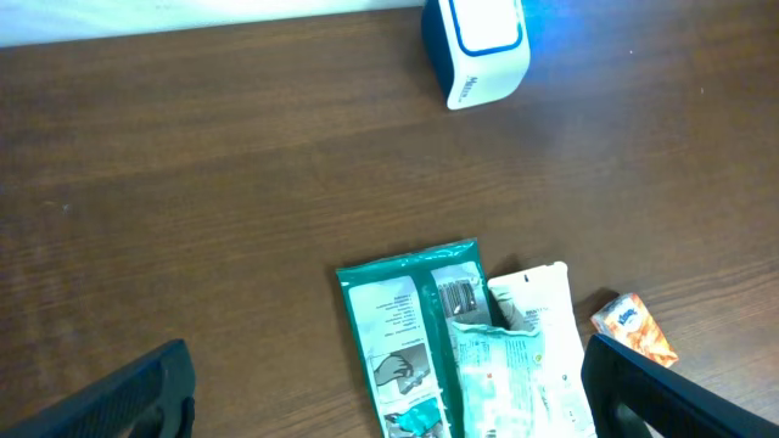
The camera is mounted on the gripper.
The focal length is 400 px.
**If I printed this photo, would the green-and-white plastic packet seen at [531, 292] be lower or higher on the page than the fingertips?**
higher

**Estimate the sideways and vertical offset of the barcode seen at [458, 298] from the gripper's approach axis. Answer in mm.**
64 millimeters to the right; 159 millimeters down

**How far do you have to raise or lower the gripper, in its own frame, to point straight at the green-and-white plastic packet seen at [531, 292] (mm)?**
155 millimeters down

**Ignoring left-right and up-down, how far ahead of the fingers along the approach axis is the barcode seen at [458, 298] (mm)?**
233 millimeters

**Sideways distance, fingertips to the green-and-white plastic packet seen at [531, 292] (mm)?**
134 millimeters to the right

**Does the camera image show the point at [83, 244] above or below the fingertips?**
above

